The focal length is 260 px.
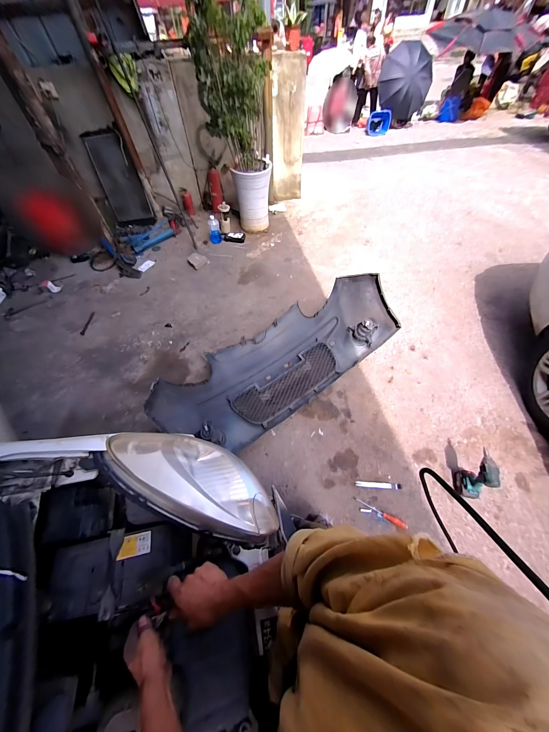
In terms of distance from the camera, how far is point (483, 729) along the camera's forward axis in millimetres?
117

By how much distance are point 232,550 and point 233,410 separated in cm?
108.4

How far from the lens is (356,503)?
140.1 cm

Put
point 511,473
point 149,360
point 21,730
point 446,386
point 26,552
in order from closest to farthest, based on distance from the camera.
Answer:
1. point 21,730
2. point 26,552
3. point 511,473
4. point 446,386
5. point 149,360

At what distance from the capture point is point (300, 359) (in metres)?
1.960

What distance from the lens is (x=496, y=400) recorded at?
5.668 ft

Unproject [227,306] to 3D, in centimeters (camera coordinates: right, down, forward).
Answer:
(-43.4, -54.5, 240.0)

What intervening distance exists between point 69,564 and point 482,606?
746 mm

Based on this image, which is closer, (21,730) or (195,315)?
(21,730)

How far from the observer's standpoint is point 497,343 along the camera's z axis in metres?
2.142

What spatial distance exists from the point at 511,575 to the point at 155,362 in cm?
243.1

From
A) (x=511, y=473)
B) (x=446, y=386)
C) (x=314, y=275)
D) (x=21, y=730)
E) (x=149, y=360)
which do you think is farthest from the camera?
(x=314, y=275)

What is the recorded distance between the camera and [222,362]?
1745 millimetres

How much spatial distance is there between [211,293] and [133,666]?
2428 millimetres

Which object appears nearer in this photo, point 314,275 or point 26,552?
point 26,552

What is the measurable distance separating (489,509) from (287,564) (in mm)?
1504

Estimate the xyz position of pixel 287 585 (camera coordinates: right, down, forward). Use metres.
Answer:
(0.018, 0.314, 0.374)

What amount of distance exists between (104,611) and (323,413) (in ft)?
4.527

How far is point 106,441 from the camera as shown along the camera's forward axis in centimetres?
63.6

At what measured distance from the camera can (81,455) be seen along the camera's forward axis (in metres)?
0.618

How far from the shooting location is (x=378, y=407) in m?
1.727

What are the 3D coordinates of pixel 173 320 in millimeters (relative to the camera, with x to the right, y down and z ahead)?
(-905, -407, 2345)

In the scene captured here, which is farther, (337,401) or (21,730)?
(337,401)
